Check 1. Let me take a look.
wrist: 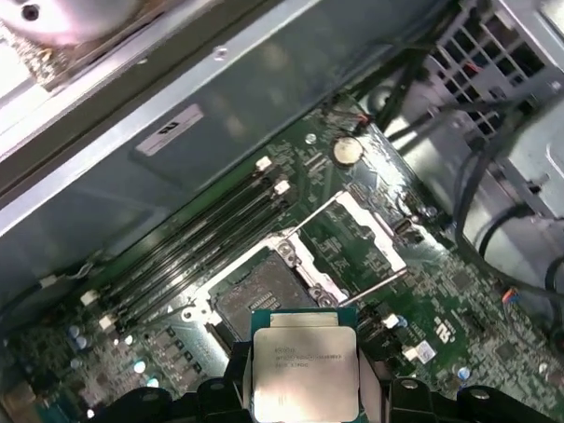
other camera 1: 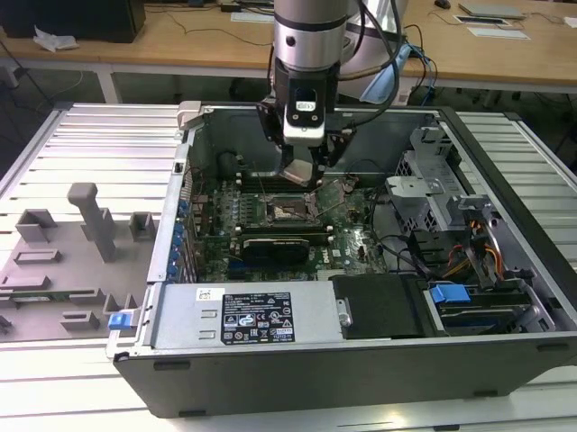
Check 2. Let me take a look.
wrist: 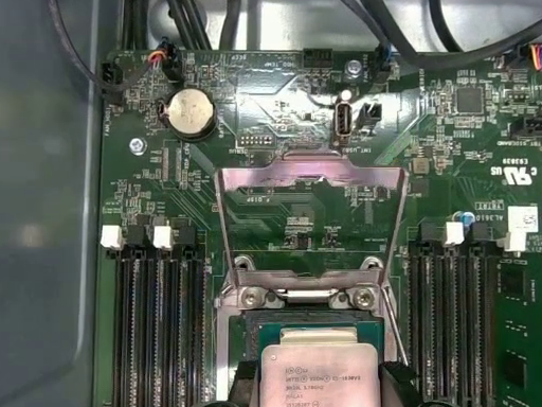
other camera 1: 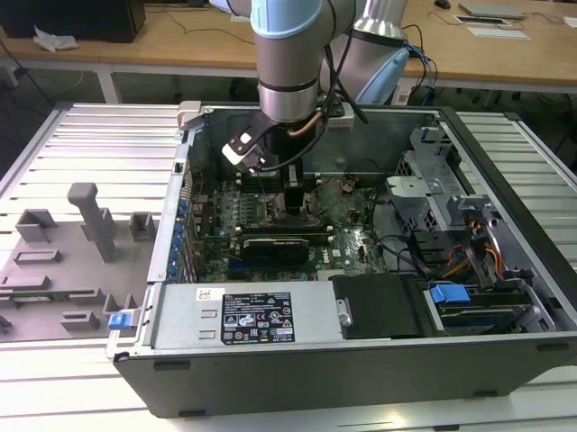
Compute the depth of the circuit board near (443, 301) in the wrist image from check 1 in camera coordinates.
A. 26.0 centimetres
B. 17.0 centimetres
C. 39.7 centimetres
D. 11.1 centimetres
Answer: A. 26.0 centimetres
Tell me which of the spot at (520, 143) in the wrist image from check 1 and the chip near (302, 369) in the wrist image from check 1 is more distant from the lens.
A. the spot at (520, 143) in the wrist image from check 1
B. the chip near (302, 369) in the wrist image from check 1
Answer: A. the spot at (520, 143) in the wrist image from check 1
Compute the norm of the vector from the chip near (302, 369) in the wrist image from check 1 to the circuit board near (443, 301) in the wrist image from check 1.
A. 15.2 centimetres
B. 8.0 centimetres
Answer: A. 15.2 centimetres
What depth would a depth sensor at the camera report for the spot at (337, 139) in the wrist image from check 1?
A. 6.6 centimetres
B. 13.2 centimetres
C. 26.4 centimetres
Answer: C. 26.4 centimetres
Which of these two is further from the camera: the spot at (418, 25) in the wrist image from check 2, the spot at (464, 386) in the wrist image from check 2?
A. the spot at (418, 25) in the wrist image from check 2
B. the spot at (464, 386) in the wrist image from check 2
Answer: A. the spot at (418, 25) in the wrist image from check 2
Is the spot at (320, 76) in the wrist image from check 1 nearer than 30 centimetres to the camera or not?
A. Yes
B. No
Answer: A. Yes
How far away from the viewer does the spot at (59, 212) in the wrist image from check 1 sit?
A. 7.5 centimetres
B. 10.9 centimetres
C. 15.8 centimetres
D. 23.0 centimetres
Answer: C. 15.8 centimetres
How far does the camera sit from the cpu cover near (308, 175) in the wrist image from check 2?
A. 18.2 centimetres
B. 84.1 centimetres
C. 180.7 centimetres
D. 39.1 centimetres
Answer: A. 18.2 centimetres
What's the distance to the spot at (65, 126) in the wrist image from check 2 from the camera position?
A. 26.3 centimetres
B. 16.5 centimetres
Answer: B. 16.5 centimetres
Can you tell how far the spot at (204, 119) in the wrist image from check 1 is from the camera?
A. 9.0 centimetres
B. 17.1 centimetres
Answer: B. 17.1 centimetres
